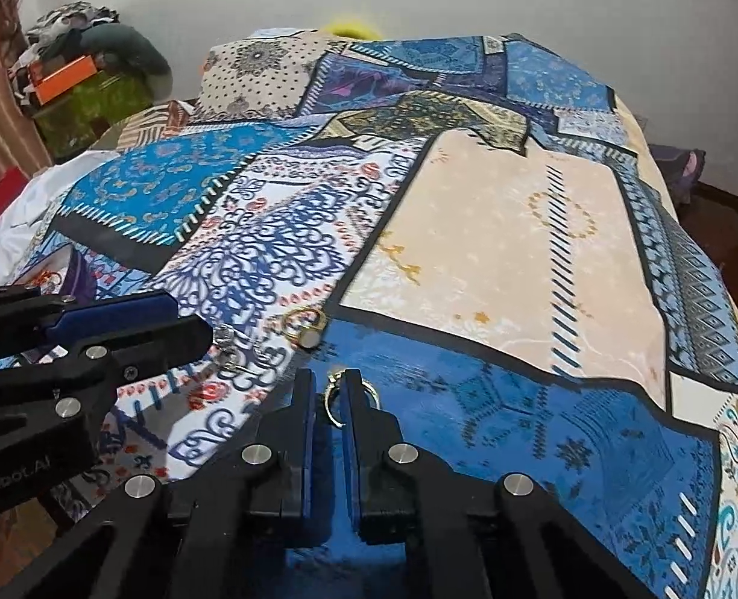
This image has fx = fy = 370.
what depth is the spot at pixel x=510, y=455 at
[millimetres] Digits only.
103

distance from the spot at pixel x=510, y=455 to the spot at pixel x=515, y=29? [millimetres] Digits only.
1461

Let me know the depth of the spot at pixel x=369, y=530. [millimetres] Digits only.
67

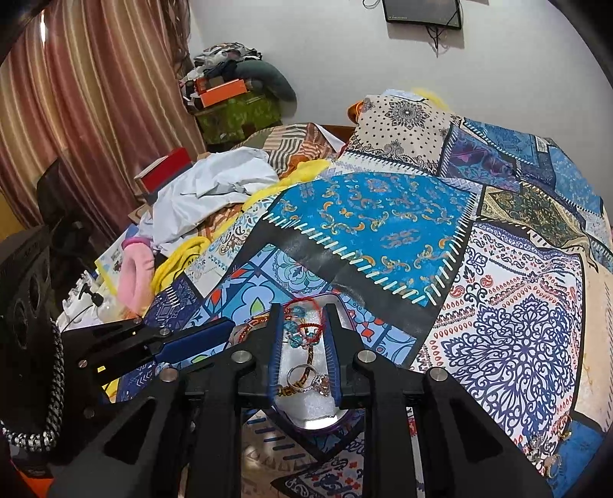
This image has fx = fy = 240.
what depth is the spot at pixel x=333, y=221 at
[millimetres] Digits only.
245

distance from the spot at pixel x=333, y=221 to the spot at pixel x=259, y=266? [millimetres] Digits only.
89

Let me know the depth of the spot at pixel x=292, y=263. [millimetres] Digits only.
229

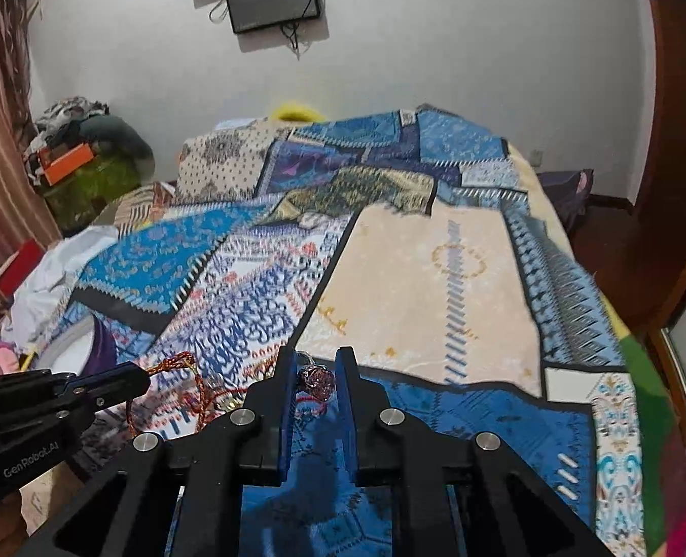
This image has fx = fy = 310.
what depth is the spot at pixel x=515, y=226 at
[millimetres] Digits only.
313

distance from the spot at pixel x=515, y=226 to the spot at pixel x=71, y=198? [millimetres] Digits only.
1805

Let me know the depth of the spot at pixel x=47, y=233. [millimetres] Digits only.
1162

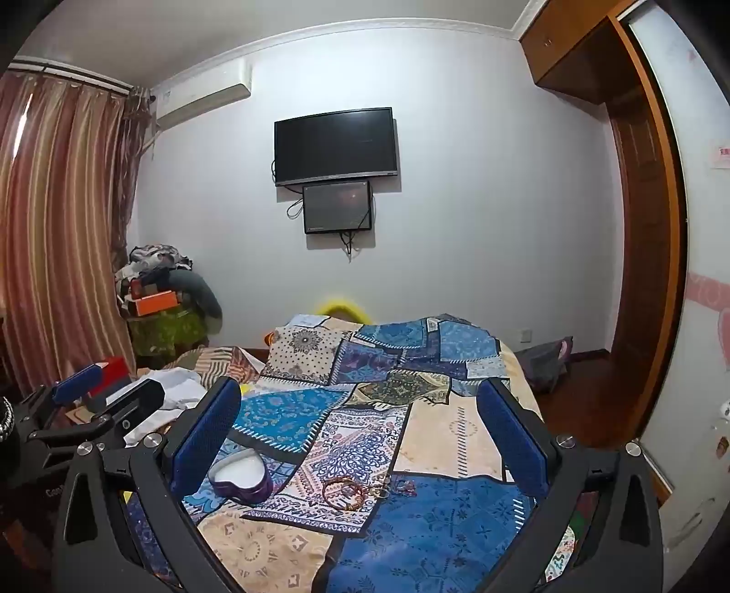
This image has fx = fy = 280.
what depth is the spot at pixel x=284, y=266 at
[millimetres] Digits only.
1712

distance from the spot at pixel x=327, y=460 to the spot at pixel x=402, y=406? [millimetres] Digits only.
176

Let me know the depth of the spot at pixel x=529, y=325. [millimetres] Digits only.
1615

